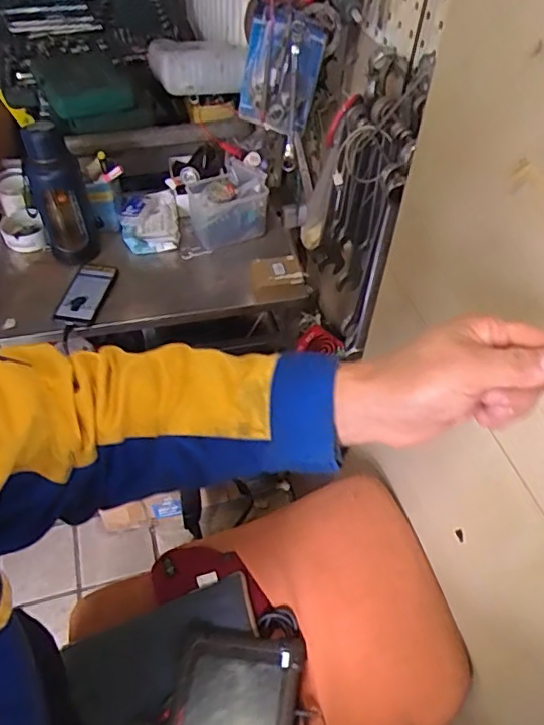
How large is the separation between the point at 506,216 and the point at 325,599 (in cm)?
72.4

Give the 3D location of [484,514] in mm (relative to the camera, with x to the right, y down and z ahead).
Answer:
(268, 192, 733)

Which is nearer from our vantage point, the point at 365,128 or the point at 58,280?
the point at 365,128

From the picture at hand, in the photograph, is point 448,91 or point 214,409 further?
point 448,91

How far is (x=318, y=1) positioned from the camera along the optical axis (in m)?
1.012

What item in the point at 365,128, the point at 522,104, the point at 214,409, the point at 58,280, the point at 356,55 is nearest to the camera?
the point at 214,409

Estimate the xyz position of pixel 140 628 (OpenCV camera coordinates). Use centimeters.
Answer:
(-25.0, 50.2, 110.0)

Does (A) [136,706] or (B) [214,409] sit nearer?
(B) [214,409]

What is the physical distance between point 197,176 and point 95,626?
0.971 meters

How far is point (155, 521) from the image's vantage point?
1.746m

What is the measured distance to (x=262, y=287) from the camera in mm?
1167

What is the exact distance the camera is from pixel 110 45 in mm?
1982

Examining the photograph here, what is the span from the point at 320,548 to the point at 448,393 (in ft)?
2.414

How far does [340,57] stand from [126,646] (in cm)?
116.9

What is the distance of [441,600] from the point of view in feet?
2.792

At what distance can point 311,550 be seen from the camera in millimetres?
1042

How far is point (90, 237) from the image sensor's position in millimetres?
1287

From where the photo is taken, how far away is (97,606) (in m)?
1.167

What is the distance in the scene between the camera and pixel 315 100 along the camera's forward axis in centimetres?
114.6

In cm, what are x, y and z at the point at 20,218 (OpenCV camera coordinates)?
(-56.4, -32.3, 130.4)

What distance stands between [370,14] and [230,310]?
0.575 meters

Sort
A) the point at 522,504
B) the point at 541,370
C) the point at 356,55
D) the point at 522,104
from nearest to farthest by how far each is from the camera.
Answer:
the point at 541,370
the point at 522,104
the point at 522,504
the point at 356,55
